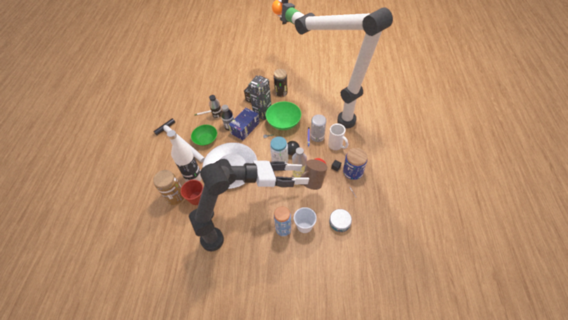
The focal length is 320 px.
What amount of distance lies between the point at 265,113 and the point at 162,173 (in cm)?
56.2

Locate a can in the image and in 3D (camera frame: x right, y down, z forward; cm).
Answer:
[318, 127], at (15.0, -13.9, 139.8)

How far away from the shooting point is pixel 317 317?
1071 millimetres

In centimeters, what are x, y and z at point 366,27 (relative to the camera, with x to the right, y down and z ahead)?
(27.7, -44.2, 107.6)

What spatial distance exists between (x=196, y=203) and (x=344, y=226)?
59.6cm

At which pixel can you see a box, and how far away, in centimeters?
(260, 96), 144.5 centimeters

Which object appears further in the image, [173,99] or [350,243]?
[173,99]

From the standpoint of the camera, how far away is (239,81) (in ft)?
5.70

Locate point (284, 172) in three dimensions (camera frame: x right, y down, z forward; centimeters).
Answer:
(0.4, 5.4, 139.9)

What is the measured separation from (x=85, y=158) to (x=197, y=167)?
0.58m

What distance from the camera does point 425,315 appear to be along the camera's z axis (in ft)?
3.49

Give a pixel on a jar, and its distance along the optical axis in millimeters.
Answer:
(279, 149), 1310 millimeters

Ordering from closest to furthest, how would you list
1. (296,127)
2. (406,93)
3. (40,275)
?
(40,275) → (296,127) → (406,93)

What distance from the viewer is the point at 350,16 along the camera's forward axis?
1144 millimetres

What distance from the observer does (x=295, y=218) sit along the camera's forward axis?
120.1 cm

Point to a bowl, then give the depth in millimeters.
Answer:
[283, 115], 1579 millimeters

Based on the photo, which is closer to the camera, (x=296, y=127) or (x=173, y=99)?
(x=296, y=127)

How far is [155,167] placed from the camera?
1.44 m

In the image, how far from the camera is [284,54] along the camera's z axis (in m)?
1.85

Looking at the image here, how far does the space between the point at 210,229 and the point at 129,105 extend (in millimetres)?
953

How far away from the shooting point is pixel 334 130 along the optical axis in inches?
56.57
